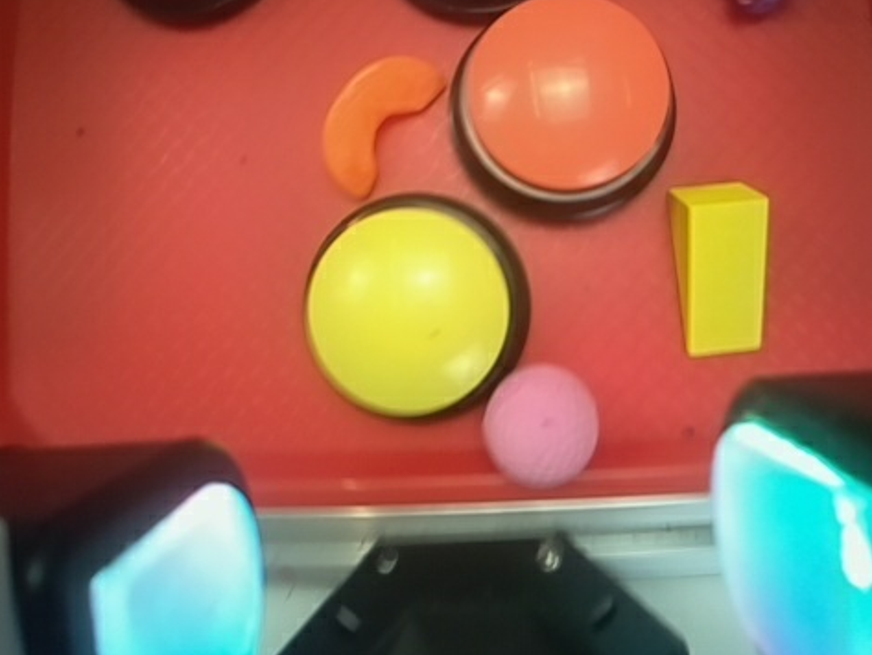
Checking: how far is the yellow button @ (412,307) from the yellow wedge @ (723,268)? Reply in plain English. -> The distance is about 0.119 m.
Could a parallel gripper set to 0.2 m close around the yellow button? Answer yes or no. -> yes
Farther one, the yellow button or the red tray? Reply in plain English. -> That would be the red tray.
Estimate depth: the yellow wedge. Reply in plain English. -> Estimated at 0.230 m.
